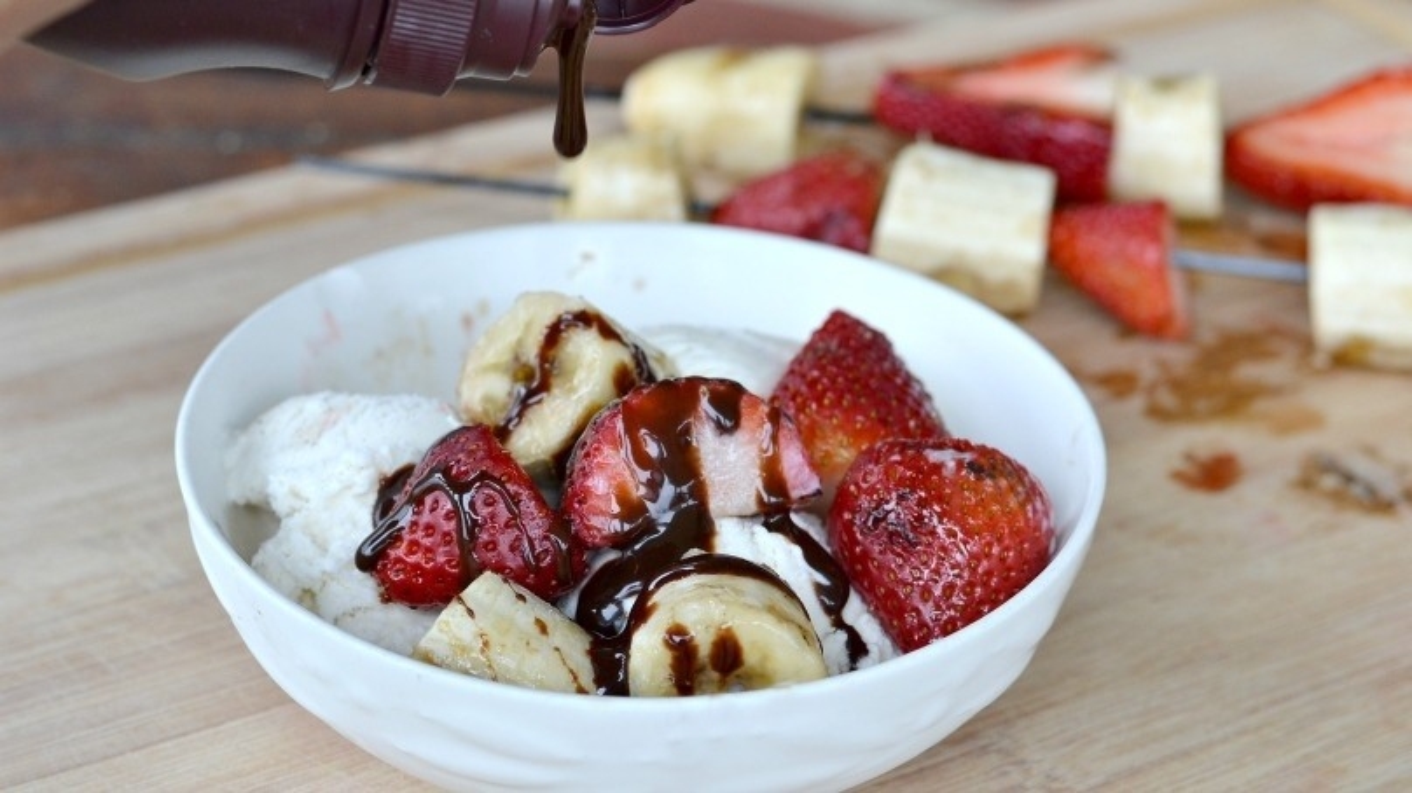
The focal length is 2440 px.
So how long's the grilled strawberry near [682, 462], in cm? 3.8
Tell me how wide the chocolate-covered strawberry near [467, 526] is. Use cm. 3.1
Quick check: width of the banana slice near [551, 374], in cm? 3.1
